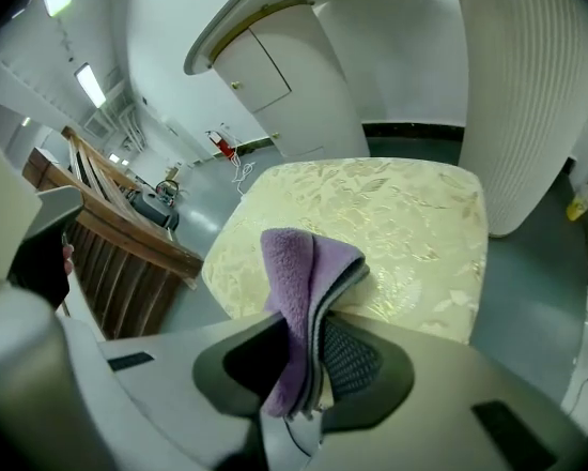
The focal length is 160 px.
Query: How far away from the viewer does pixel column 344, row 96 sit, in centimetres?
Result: 42.3
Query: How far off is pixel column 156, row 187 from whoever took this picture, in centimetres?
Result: 267.1
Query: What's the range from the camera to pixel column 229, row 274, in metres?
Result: 0.214
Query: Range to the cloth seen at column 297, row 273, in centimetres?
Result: 9.5
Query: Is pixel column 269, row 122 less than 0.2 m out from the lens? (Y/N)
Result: N
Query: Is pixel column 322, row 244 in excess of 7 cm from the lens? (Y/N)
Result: Y
